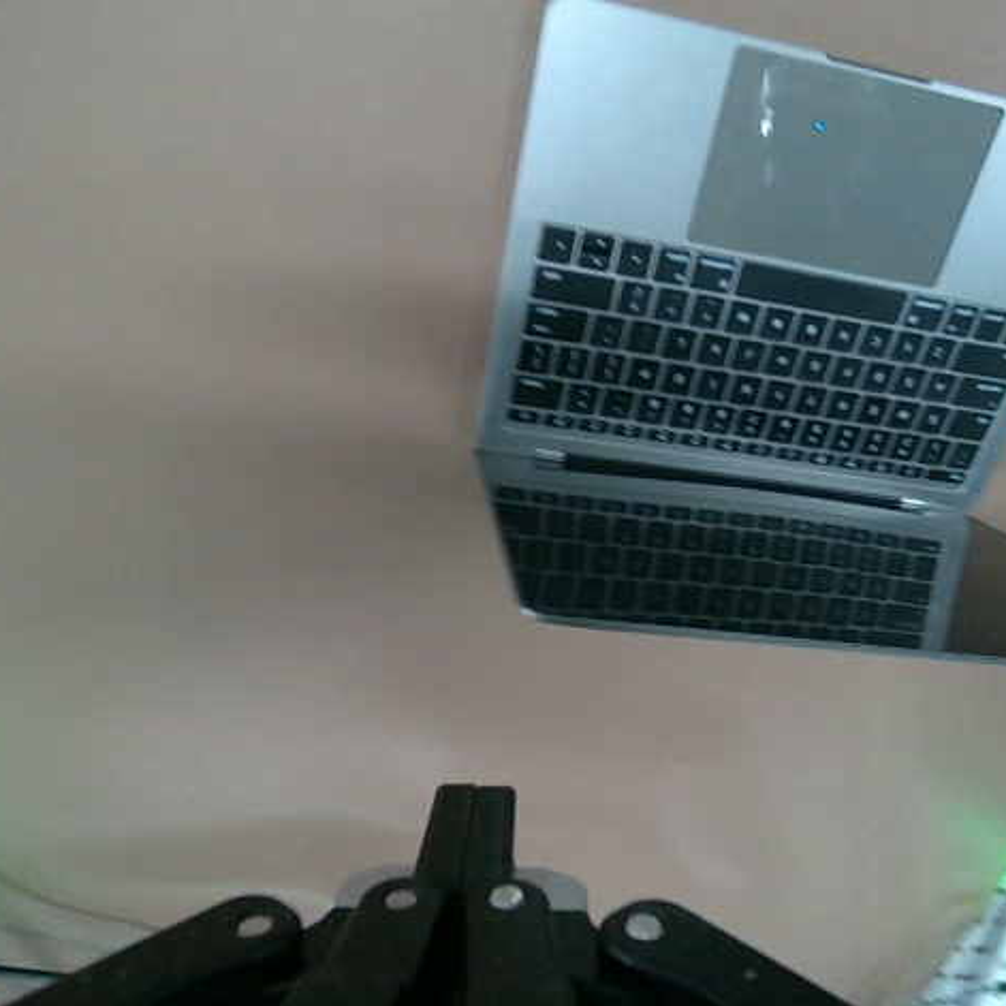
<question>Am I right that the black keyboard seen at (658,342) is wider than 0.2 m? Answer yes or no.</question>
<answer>no</answer>
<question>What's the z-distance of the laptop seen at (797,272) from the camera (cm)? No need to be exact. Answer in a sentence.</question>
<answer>In this image, the depth of the laptop seen at (797,272) is roughly 41 cm.</answer>
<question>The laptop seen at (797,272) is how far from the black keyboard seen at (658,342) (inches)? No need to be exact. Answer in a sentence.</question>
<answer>A string stretched from the black keyboard seen at (658,342) to the laptop seen at (797,272) would measure 3 in.</answer>
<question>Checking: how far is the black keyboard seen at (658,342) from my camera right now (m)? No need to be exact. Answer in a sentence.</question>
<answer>The estimated depth of the black keyboard seen at (658,342) from the camera is 0.42 m.</answer>
